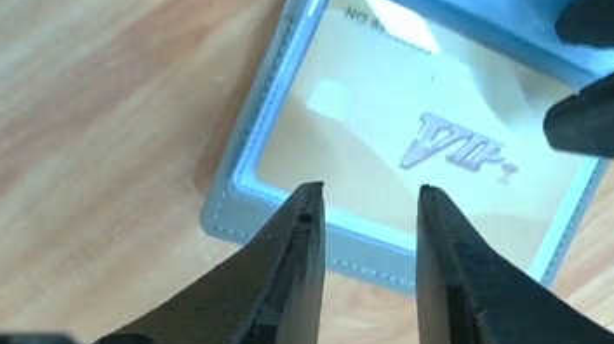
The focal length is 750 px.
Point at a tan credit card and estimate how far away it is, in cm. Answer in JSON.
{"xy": [409, 112], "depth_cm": 19.6}
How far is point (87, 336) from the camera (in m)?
0.202
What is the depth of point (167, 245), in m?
0.201
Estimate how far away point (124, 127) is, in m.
0.188
